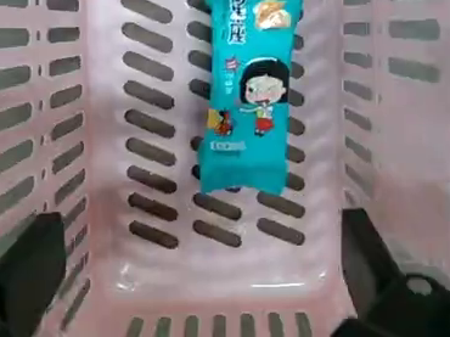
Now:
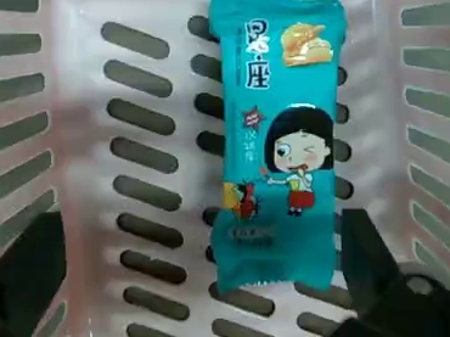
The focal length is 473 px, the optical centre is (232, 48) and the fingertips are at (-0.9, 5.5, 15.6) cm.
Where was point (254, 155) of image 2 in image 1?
[232, 89]
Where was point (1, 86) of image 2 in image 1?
[57, 32]
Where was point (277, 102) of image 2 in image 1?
[250, 53]
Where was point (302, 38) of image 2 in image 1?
[269, 9]
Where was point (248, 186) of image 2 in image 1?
[226, 113]
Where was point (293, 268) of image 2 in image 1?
[256, 175]
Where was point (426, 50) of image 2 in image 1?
[355, 22]
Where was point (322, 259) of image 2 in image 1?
[277, 170]
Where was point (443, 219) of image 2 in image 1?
[360, 141]
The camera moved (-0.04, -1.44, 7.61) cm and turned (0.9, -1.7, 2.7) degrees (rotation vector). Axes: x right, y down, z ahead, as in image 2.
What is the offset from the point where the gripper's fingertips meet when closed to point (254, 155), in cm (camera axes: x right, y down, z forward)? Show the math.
Same point in image 1: (232, 89)
Lens distortion: small
Corrected for the turn = (232, 89) rotated by (-0.9, 1.7, -2.7) degrees = (248, 96)
Shift in y = 96 - 155 = -59 px
Pixels from centre = 96 - 48 = 48 px
Depth = (focal length * move down - pixels from centre * move ahead) / shift = (473 * (-1.44) - 48 * 7.61) / (-59) = (-681.12 - 365.28) / (-59) = -1046.4 / (-59) = 17.7 cm
Right of the camera = (x - centre x) * depth / focal length = (254 - 232) * 17.7 / 473 = 0.8 cm
Down from the camera = (y - centre y) * depth / focal length = (155 - 48) * 17.7 / 473 = 4.0 cm
From the fingertips = (right, down, depth) - fingertips = (0.8, 4.0, 17.7) - (-0.9, 5.5, 15.6) = (1.7, -1.5, 2.1) cm
Would the fingertips close on that exact spot? no
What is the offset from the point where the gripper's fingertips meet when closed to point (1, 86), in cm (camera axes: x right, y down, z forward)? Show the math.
Same point in image 1: (57, 32)
Lens distortion: small
Corrected for the turn = (57, 32) rotated by (-0.9, 1.7, -2.7) degrees = (72, 47)
Shift in x = 72 - 1 = 71 px
Pixels from centre = 72 - 232 = -160 px
Depth = (focal length * move right - pixels from centre * move ahead) / shift = (473 * (-0.04) - (-160) * 7.61) / 71 = (-18.92 - (-1217.6)) / 71 = 1198.68 / 71 = 16.9 cm
Right of the camera = (x - centre x) * depth / focal length = (1 - 232) * 16.9 / 473 = -8.3 cm
Down from the camera = (y - centre y) * depth / focal length = (86 - 48) * 16.9 / 473 = 1.4 cm
From the fingertips = (right, down, depth) - fingertips = (-8.3, 1.4, 16.9) - (-0.9, 5.5, 15.6) = (-7.4, -4.1, 1.3) cm
Would the fingertips close on that exact spot? no
